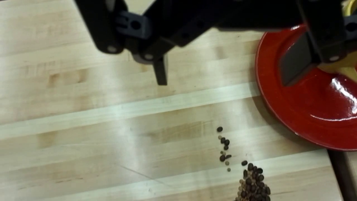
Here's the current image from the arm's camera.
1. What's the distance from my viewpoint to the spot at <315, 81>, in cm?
It's roughly 29.0cm from the lens.
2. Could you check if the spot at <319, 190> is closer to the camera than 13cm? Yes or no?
no
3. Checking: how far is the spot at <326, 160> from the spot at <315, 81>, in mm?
Somewhere around 107mm.
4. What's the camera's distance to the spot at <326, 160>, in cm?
27.0cm, roughly.
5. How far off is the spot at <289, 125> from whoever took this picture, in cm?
It's roughly 26.6cm from the lens.
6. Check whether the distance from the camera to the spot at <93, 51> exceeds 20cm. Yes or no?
yes
